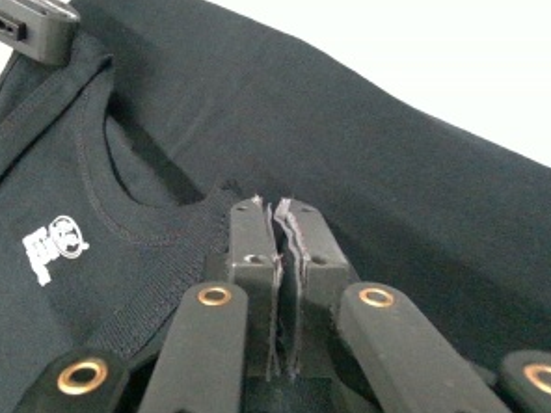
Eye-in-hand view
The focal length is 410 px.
**Question:** Between the surface at (69, 53) and the ribbed collar at pixel (144, 229), which is further from where the shot was taken?
**Answer:** The surface at (69, 53).

**Question:** Any idea how far the ribbed collar at pixel (144, 229) is from the surface at (226, 69) (cm)?
**Answer:** Roughly 9.0 centimeters.

**Question:** Quick sanity check: the surface at (12, 105) more than 10 centimeters out from the camera? True or false?
**Answer:** True.

**Question:** depth from camera for the surface at (71, 214)
[cm]
**Answer:** Roughly 17.4 centimeters.

**Question:** Say the depth of the surface at (19, 311). [cm]
**Answer:** Roughly 17.1 centimeters.

**Question:** Give me the direct distance from the surface at (423, 64) to the surface at (71, 214). [cm]
**Answer:** Roughly 16.3 centimeters.

